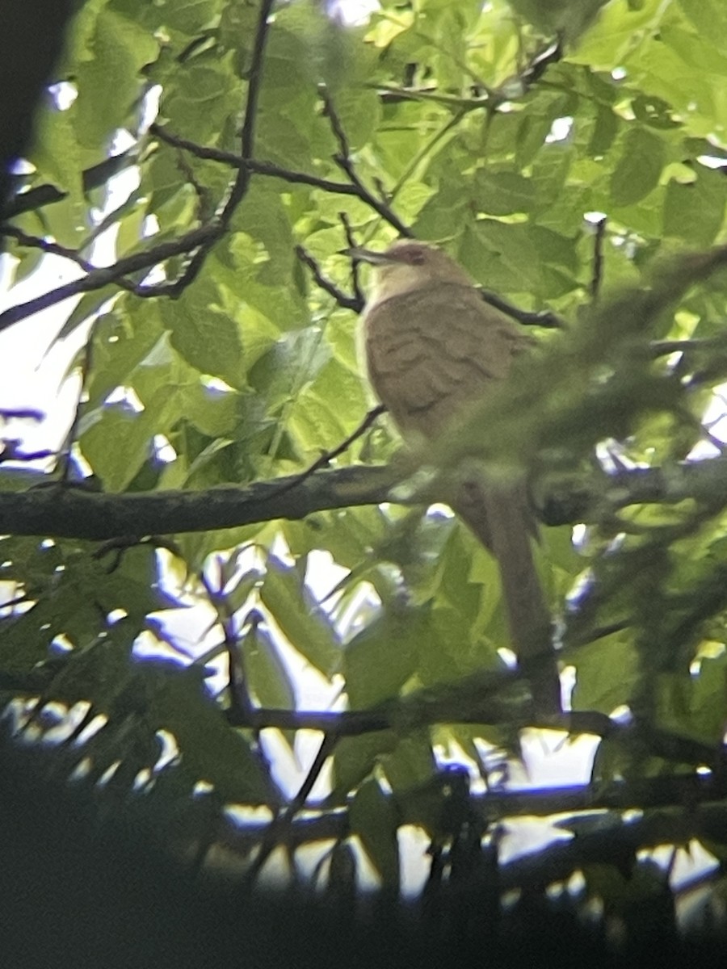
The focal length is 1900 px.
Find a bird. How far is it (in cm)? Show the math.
Location: (430, 398)
Edge pixels: (399, 243), (558, 708)
Size in the image = √((558 - 399)² + (708 - 243)²) = 491 px
Physical size ≈ 26.0 cm
Distance from the camera = focal length · physical size / size in the image = 1900 · 26.0 / 491 = 100.6 cm
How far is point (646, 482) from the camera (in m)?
0.88
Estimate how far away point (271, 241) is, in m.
1.02
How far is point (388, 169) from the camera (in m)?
1.02
